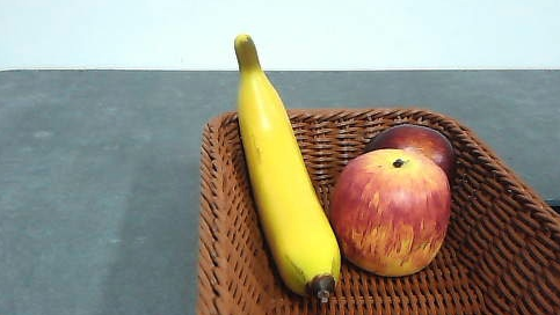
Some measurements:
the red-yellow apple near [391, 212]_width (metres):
0.07
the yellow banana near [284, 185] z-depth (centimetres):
33
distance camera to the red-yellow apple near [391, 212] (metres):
0.29
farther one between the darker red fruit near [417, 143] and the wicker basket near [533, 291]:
darker red fruit
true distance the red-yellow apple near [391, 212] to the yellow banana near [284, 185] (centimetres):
7
